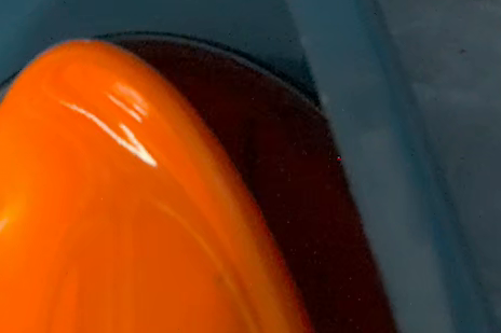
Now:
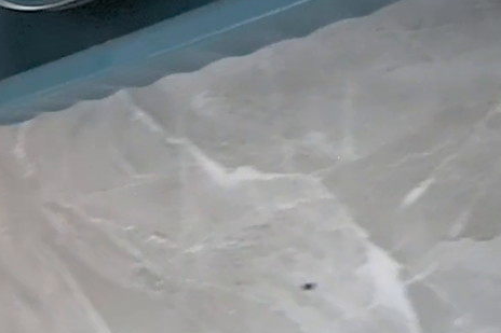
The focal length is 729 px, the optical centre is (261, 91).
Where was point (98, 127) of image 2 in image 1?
out of view
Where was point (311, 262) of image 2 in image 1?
out of view
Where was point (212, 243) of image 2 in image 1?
out of view
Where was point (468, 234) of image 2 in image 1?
out of view
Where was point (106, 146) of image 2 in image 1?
out of view
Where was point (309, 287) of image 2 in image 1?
out of view
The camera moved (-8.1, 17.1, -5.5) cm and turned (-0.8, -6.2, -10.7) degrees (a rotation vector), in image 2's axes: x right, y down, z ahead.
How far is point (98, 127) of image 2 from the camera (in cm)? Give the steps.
Match in image 1: out of view, so can't triangulate
Estimated depth ≈ 29.6 cm
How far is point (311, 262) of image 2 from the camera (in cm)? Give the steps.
Match in image 1: out of view, so can't triangulate
Estimated depth ≈ 23.6 cm
